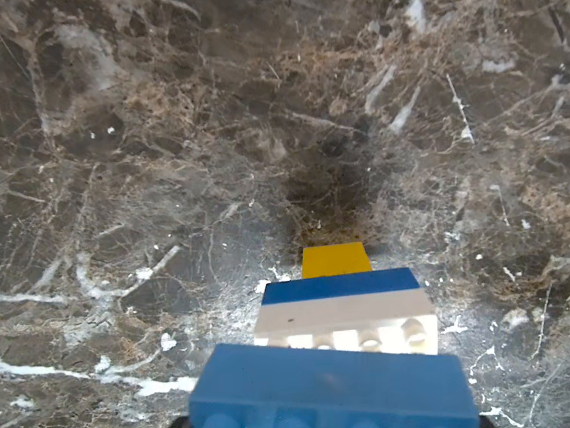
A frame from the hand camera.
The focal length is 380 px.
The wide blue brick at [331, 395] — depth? 0.083 m.
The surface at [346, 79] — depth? 0.184 m.
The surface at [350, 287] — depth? 0.153 m.
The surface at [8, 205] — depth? 0.211 m.
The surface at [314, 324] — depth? 0.135 m.
